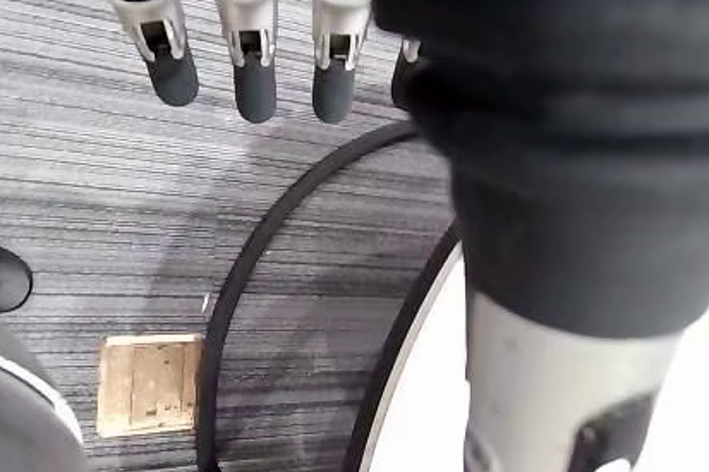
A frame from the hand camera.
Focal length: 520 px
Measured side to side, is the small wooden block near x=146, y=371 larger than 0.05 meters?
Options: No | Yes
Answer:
Yes
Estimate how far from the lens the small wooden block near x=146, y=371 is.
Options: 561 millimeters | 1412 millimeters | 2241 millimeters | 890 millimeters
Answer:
561 millimeters
